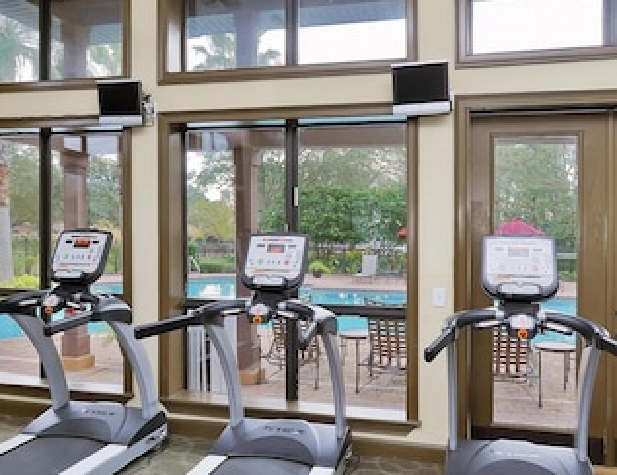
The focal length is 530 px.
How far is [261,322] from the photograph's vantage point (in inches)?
137

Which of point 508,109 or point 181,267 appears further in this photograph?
point 181,267

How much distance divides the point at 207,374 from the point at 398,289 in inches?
73.3

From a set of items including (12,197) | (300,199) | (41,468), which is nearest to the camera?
(41,468)

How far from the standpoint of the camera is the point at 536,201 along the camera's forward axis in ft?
12.3

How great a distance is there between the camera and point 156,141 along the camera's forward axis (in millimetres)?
4447

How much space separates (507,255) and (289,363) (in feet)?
7.00

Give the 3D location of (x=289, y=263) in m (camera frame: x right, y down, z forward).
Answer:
(-0.11, 0.18, 3.50)

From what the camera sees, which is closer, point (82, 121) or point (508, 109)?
point (508, 109)

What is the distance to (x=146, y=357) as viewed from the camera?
420 centimetres

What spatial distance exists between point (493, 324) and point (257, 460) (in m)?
1.75

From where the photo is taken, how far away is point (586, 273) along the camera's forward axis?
3626 millimetres

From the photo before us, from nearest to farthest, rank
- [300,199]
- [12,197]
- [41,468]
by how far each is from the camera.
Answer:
[41,468]
[300,199]
[12,197]

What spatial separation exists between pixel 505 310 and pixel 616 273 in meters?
1.19

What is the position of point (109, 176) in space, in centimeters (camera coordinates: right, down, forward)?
(-172, -53, 486)

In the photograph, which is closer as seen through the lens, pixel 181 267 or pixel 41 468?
pixel 41 468

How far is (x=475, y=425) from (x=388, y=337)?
0.92 m

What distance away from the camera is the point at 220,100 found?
14.1 ft

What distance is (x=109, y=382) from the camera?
4901 mm

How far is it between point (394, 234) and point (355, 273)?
44 centimetres

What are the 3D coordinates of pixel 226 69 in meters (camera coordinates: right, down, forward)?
(-0.64, -1.34, 4.40)

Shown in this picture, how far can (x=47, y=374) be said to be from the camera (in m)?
4.29

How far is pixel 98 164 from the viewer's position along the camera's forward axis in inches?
194
